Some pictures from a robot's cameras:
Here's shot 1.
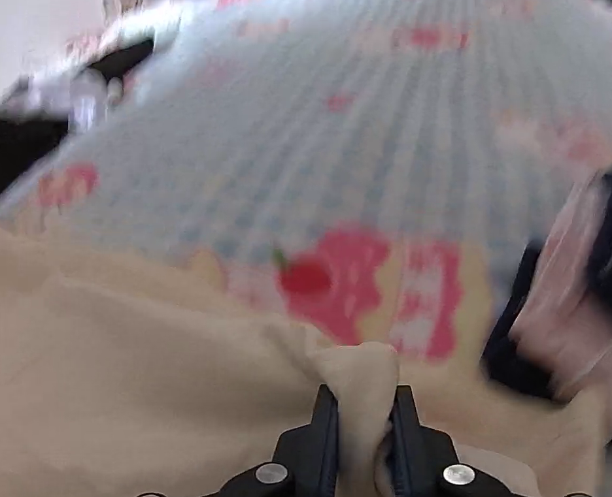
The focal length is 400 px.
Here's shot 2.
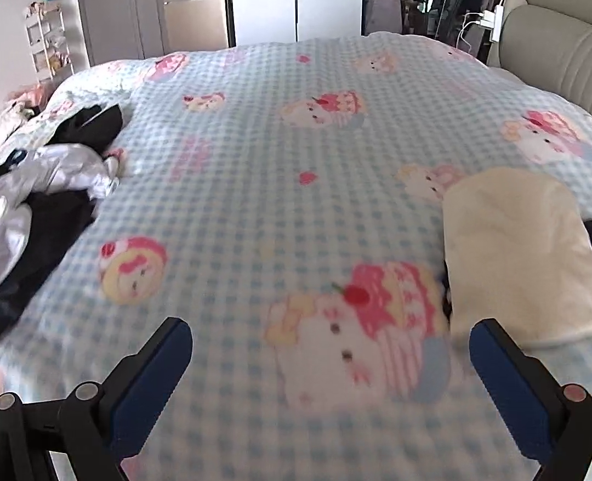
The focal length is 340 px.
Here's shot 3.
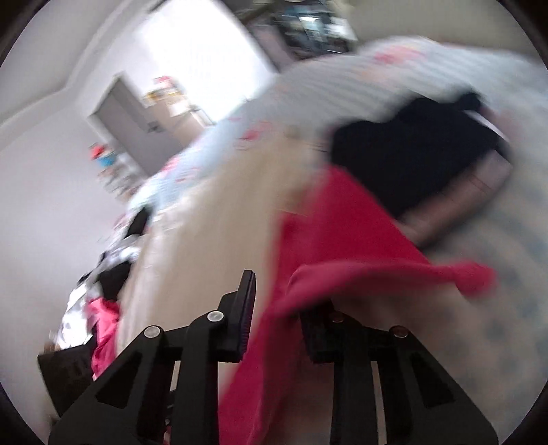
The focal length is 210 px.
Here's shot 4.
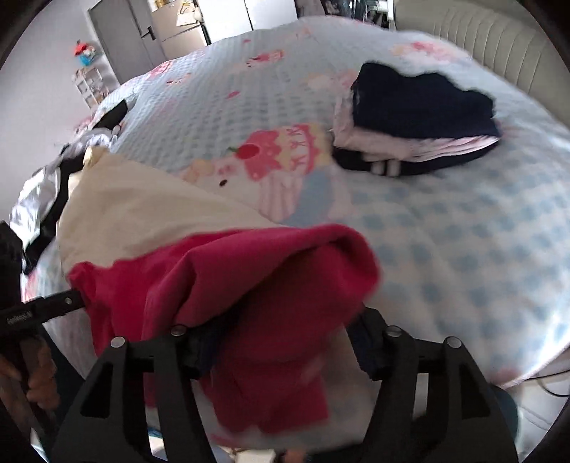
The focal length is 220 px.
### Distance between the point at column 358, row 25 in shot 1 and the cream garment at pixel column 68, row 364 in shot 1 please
701 millimeters

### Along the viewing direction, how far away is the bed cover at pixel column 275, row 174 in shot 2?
582 millimeters

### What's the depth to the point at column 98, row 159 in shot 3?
2088 millimeters

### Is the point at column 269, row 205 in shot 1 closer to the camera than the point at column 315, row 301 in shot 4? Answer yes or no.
no

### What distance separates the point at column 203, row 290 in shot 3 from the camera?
314 millimeters

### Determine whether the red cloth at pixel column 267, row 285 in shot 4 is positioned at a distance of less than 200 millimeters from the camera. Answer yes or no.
yes

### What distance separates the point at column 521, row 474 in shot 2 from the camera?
202 millimeters

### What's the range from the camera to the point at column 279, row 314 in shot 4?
88 millimeters

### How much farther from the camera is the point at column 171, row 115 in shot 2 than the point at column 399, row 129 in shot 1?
446 millimeters

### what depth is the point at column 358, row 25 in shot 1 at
655 millimeters

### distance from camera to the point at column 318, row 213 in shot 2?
501 millimeters

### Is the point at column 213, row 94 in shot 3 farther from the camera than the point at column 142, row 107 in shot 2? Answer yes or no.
yes

